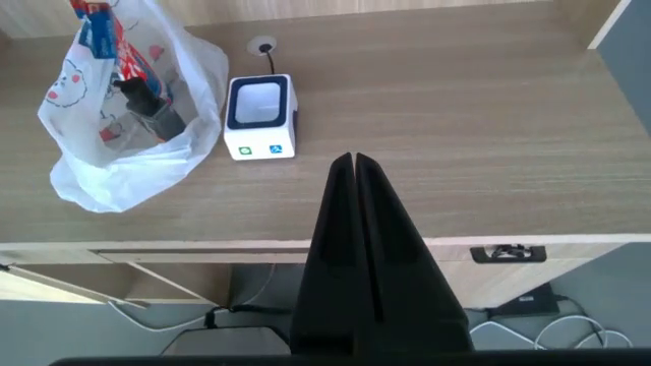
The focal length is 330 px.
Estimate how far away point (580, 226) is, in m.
0.410
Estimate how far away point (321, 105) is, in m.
0.537
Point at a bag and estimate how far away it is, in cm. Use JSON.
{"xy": [118, 167], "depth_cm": 41.3}
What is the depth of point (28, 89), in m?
0.611
